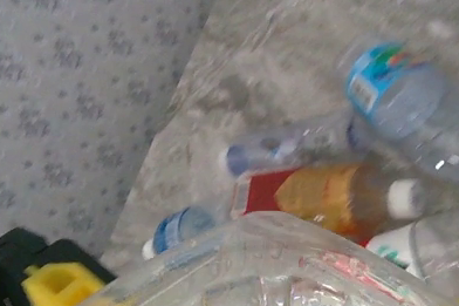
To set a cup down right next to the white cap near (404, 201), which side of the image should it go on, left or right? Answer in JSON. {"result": "right"}
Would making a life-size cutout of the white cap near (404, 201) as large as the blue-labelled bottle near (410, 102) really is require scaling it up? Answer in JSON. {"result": "yes"}
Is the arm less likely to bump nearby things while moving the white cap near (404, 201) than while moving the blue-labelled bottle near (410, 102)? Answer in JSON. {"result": "yes"}
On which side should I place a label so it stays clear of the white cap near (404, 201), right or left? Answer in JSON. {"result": "left"}
